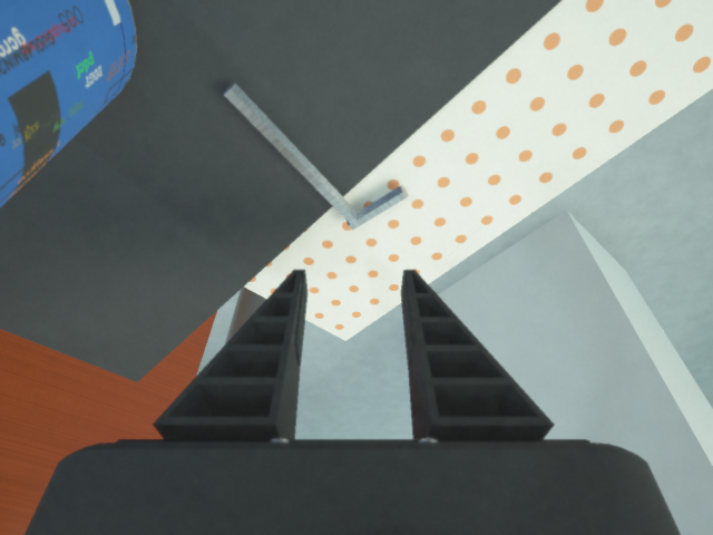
Checking the spot at (x=475, y=225) against the hex key, the one nearer my gripper is the hex key.
The spot at (x=410, y=132) is at a depth of 16.1 centimeters.
In camera coordinates, the spot at (x=211, y=295) has a depth of 22.6 centimeters.
